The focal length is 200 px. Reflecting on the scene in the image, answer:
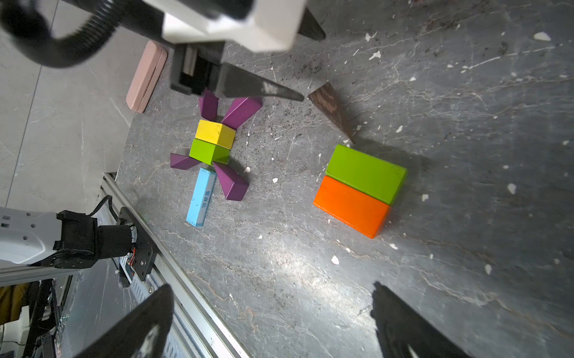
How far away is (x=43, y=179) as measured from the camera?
0.542 meters

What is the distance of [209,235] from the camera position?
317 millimetres

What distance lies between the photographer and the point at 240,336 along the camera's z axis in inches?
10.15

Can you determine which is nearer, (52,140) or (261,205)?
(261,205)

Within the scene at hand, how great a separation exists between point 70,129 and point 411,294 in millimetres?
808

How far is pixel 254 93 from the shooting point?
15.2 centimetres

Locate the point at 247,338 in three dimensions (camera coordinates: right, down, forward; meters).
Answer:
(-0.036, 0.187, 0.252)

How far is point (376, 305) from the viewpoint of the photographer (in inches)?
3.55

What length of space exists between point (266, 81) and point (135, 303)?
0.492 m

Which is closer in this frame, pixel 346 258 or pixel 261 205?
pixel 346 258

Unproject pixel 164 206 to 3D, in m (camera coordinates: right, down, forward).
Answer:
(-0.227, 0.052, 0.407)

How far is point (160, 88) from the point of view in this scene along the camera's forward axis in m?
0.489

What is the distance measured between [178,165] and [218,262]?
17.2cm

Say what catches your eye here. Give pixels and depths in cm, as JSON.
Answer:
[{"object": "orange brick", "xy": [351, 205], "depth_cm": 17.5}]

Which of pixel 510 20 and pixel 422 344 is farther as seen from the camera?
pixel 510 20

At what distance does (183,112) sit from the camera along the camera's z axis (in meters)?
0.412

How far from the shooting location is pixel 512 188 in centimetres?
14.3

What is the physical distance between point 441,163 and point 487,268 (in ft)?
0.251
